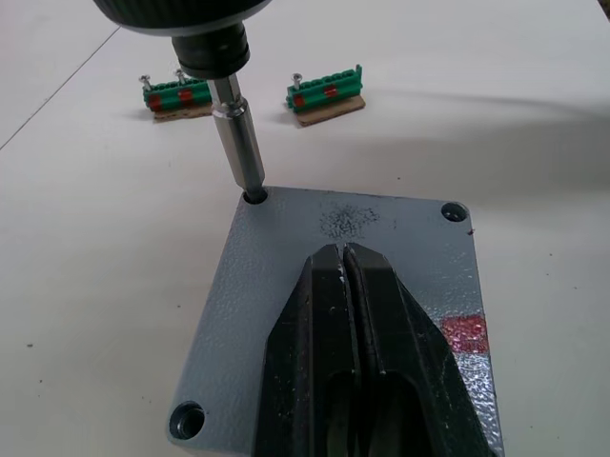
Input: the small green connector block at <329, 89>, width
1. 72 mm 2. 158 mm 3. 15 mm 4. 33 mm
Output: 3
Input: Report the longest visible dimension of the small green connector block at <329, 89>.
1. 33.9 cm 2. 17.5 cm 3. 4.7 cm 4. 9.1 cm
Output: 3
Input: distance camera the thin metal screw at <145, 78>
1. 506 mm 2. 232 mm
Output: 2
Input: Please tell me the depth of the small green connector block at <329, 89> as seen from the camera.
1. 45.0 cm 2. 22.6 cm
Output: 2
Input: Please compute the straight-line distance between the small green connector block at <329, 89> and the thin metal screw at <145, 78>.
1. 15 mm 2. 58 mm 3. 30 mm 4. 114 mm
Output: 4
